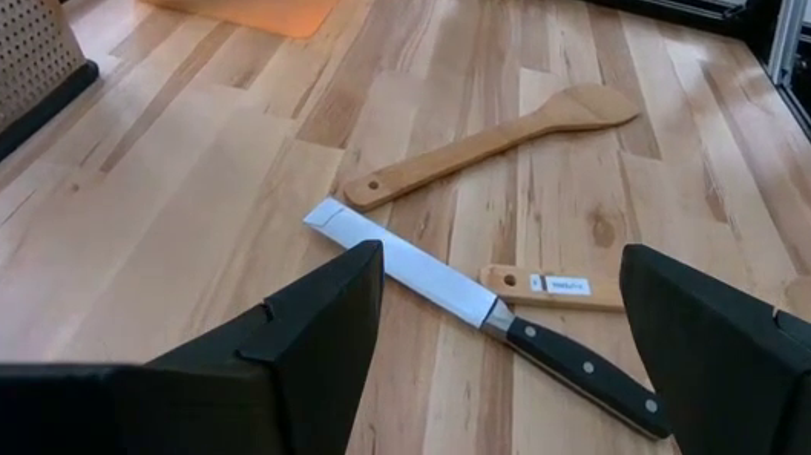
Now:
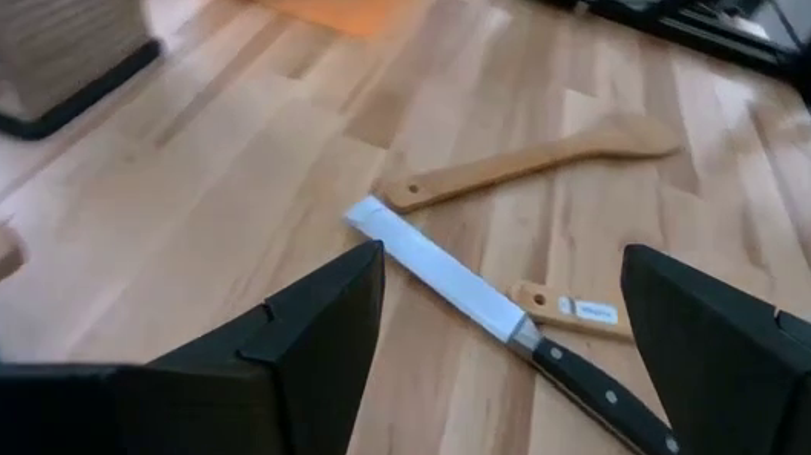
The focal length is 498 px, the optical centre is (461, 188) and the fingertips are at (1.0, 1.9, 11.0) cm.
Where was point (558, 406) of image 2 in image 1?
[537, 381]
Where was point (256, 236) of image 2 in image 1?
[216, 251]
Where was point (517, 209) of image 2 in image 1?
[480, 193]
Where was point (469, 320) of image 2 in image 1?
[442, 310]
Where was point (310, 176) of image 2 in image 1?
[266, 186]
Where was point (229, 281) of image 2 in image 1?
[194, 294]
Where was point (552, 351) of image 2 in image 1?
[526, 330]
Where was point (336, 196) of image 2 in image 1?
[295, 202]
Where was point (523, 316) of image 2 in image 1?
[495, 299]
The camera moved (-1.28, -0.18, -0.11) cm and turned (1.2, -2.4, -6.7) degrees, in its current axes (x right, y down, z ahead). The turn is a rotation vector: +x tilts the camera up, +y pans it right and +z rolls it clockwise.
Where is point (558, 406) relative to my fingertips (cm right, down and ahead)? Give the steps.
Match in image 1: (537, 381)
Lens distortion: small
Without the rotation = (537, 381) rotated by (-1.2, 2.4, 6.7) degrees = (535, 403)
Shift in x = 535 − 558 = -23 px
Pixels from centre = 535 − 461 = 74 px
Depth = (focal length × move right − pixels from centre × move ahead) ÷ shift = (498 × (-1.28) − 74 × (-0.11)) ÷ (-23) = (-637.44 − (-8.14)) ÷ (-23) = -629.3 ÷ (-23) = 27.4 cm
Right of the camera = (x − centre x) × depth ÷ focal length = (558 − 461) × 27.4 ÷ 498 = 5.3 cm
Down from the camera = (y − centre y) × depth ÷ focal length = (406 − 188) × 27.4 ÷ 498 = 12.0 cm
Offset = (right, down, depth) − fingertips = (5.3, 12.0, 27.4) − (1.0, 1.9, 11.0) = (4.3, 10.1, 16.4) cm
If I closed now, would that point be between the fingertips? no
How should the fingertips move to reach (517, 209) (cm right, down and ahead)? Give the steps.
Match in image 1: (480, 193)
Lens distortion: small
Without the rotation = (480, 193) rotated by (-1.2, 2.4, 6.7) degrees = (500, 207)
Shift in x = 500 − 517 = -17 px
Pixels from centre = 500 − 461 = 39 px
Depth = (focal length × move right − pixels from centre × move ahead) ÷ shift = (498 × (-1.28) − 39 × (-0.11)) ÷ (-17) = (-637.44 − (-4.29)) ÷ (-17) = -633.15 ÷ (-17) = 37.2 cm
Right of the camera = (x − centre x) × depth ÷ focal length = (517 − 461) × 37.2 ÷ 498 = 4.2 cm
Down from the camera = (y − centre y) × depth ÷ focal length = (209 − 188) × 37.2 ÷ 498 = 1.6 cm
Offset = (right, down, depth) − fingertips = (4.2, 1.6, 37.2) − (1.0, 1.9, 11.0) = (3.2, -0.3, 26.2) cm
If I closed now, would that point be between the fingertips? no
